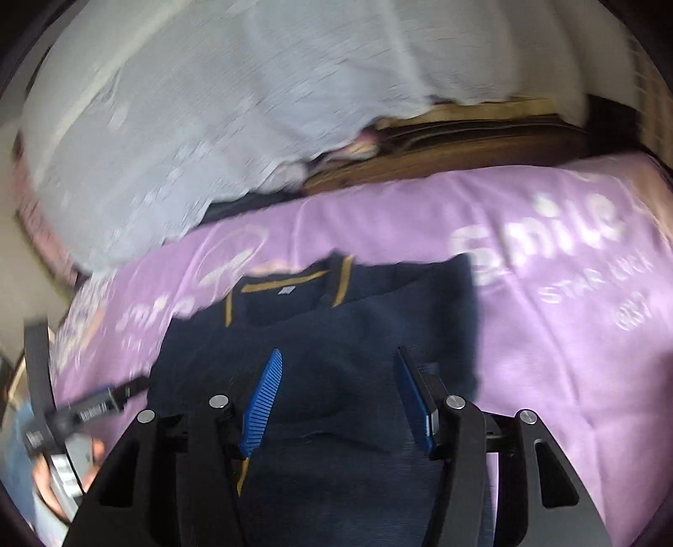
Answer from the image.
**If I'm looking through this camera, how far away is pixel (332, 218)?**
About 0.333 meters

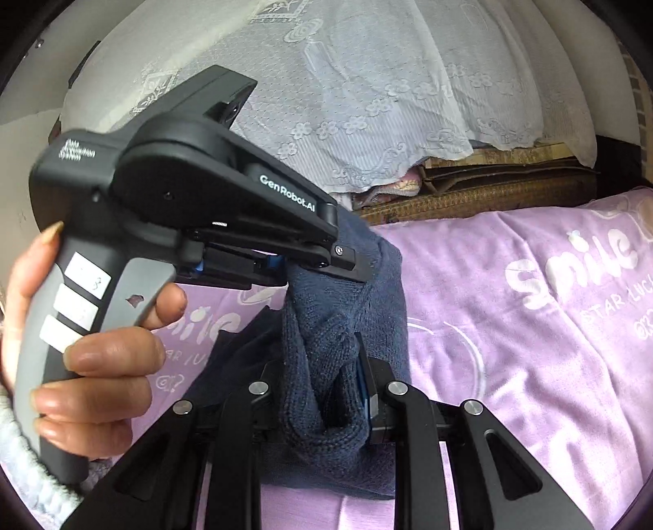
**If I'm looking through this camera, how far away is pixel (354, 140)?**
About 0.469 meters

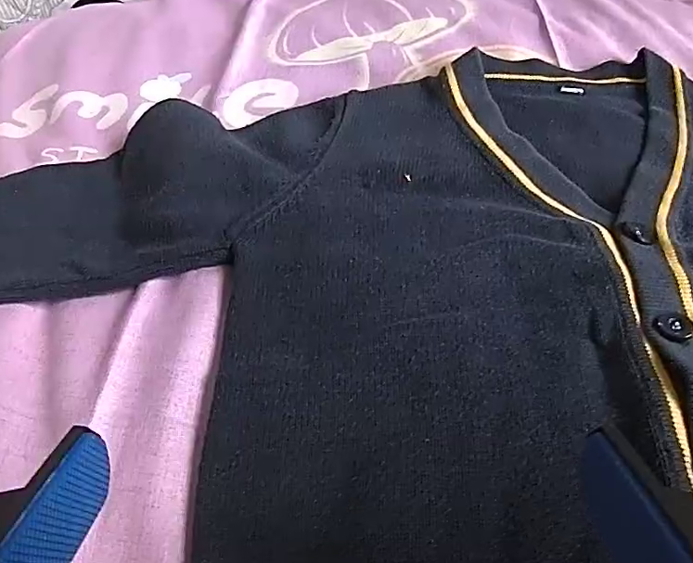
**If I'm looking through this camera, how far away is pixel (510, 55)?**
About 0.369 meters

